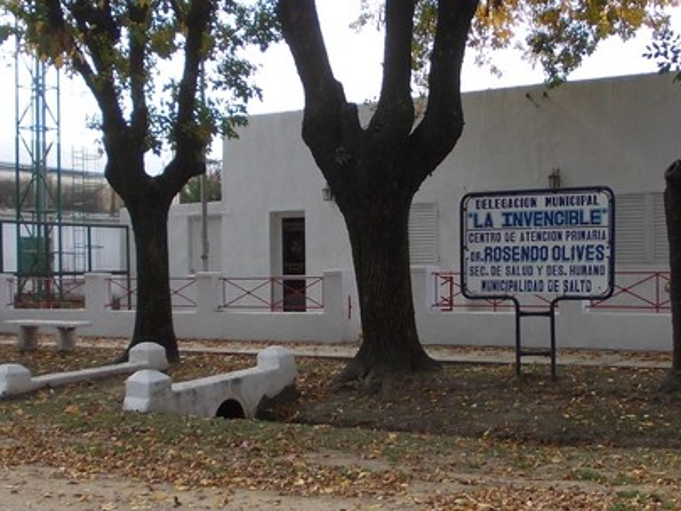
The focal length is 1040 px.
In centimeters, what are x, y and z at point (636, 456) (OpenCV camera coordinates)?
(273, 185, 945)

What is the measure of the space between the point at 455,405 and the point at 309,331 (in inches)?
299

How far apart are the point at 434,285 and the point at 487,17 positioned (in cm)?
479

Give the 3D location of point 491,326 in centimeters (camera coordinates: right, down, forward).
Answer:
(262, 123, 1791)

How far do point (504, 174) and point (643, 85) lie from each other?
3.13 metres

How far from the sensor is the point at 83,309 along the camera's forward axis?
2264cm

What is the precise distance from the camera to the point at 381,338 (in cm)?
1336

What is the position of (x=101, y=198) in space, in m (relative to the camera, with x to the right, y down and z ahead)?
(-9.17, -2.19, 40.45)

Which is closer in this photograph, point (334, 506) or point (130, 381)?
point (334, 506)

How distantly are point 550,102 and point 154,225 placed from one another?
27.2 ft

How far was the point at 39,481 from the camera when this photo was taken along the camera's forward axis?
337 inches

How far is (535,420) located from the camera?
11219 millimetres

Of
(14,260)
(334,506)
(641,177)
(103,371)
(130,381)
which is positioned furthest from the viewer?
(14,260)

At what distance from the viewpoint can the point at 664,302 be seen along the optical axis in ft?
60.5

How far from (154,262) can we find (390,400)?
5.55 meters

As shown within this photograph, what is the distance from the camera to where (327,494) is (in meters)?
7.92

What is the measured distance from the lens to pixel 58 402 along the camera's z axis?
12.8 metres

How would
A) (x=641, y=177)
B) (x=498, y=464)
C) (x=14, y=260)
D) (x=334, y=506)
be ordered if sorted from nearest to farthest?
(x=334, y=506), (x=498, y=464), (x=641, y=177), (x=14, y=260)

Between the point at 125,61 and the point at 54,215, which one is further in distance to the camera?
the point at 54,215

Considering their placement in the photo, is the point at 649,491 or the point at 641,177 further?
the point at 641,177

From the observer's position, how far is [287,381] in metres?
13.5

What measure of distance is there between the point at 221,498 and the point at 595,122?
14.1 m

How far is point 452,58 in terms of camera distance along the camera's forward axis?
519 inches
